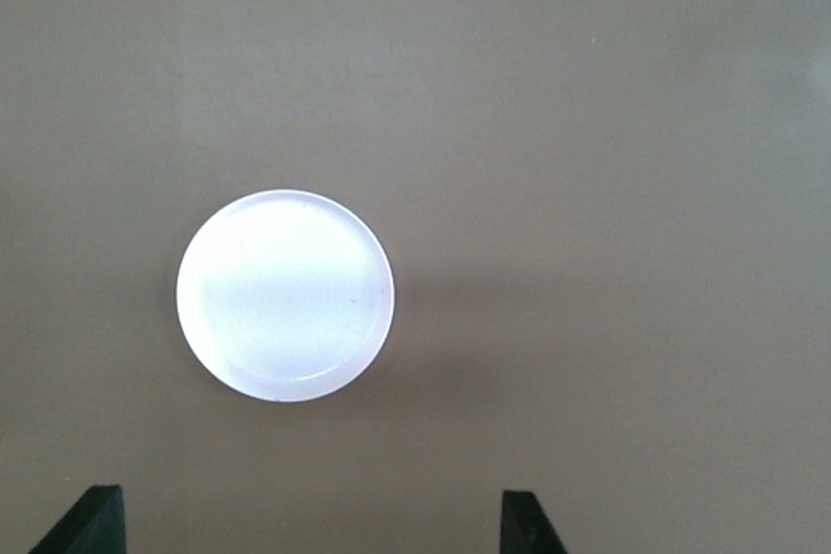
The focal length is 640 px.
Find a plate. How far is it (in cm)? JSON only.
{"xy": [284, 281], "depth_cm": 56.3}
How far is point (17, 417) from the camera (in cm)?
57.5
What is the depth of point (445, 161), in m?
0.553
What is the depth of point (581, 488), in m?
0.609
